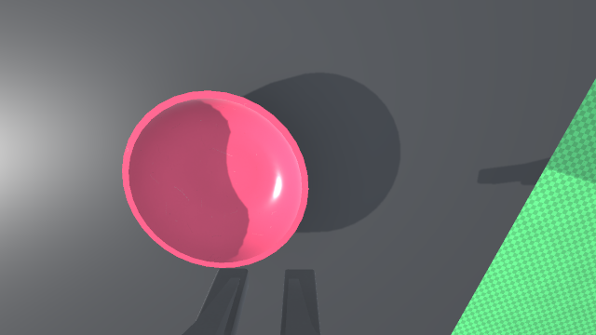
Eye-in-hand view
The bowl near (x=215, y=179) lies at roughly 0.15 m from the camera.
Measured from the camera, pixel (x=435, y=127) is 0.15 m away.
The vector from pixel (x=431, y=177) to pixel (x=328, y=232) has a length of 0.06 m.
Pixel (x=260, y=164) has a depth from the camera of 0.15 m.
